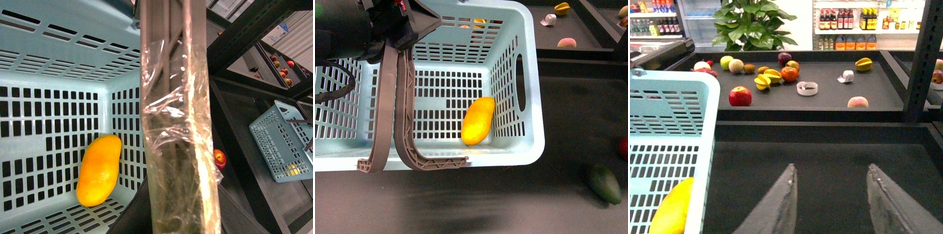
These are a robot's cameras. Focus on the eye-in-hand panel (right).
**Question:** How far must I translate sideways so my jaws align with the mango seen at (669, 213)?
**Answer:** Left 24.1 centimeters.

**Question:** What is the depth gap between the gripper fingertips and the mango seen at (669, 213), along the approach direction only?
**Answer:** 19.7 centimeters.

